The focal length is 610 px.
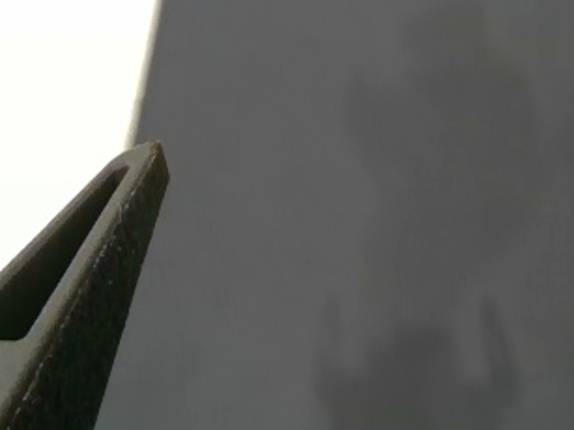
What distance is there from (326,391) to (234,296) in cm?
9.5

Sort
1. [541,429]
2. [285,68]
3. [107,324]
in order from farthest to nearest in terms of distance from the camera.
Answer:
[285,68], [541,429], [107,324]

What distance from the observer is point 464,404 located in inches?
15.97

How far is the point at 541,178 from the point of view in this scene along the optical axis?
0.412 m

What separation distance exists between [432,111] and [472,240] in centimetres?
9.9

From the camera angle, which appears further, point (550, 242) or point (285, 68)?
point (285, 68)

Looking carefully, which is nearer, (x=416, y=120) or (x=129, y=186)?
(x=129, y=186)

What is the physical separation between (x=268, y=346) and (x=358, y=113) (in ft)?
0.599

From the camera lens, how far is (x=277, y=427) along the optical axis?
0.433 m

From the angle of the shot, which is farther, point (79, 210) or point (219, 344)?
point (219, 344)

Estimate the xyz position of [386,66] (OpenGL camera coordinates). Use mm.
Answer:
(75, 112, -449)

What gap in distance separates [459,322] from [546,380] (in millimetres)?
69

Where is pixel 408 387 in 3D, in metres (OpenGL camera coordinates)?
(0.084, -0.119, -0.416)

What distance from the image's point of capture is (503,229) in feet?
1.359

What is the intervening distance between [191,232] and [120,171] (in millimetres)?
359

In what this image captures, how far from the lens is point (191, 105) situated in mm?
481

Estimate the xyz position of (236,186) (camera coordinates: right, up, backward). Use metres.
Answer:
(-0.037, 0.022, -0.464)

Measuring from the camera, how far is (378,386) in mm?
421

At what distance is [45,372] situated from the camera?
78 mm

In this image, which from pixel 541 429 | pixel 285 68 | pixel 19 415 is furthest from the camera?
pixel 285 68

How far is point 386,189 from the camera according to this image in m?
0.437

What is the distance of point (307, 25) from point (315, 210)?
0.146 metres

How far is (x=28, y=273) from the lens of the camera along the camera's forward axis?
0.091 m
